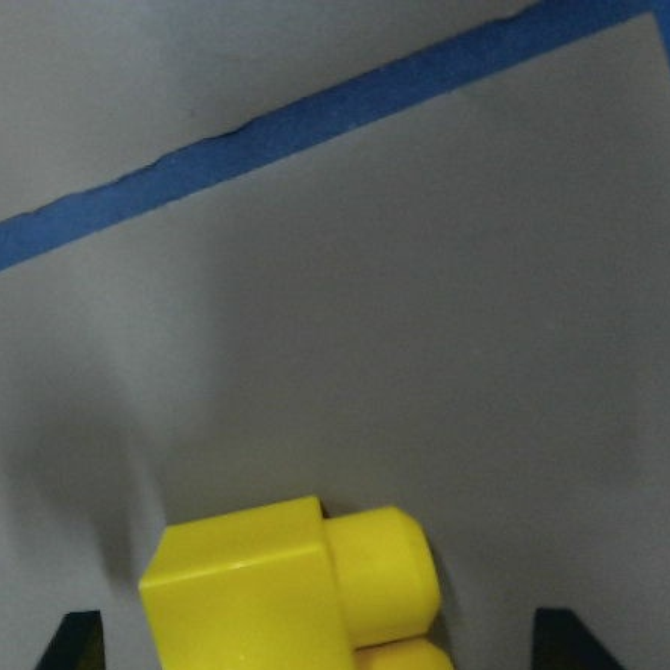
**Question:** Say how far the tool tip is from the yellow block seen at [264, 622]. In mm, please. Number only.
**Answer:** 28

